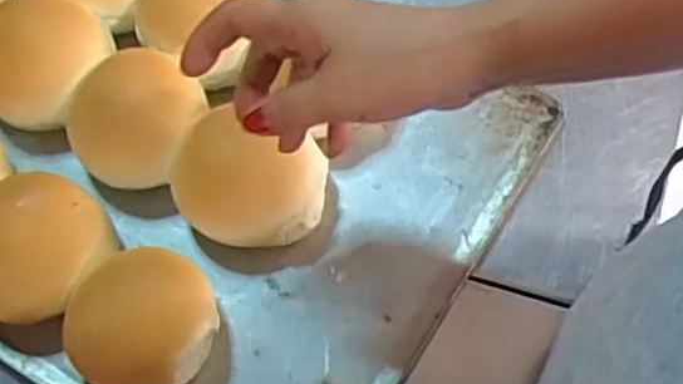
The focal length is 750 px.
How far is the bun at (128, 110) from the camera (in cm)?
48.6
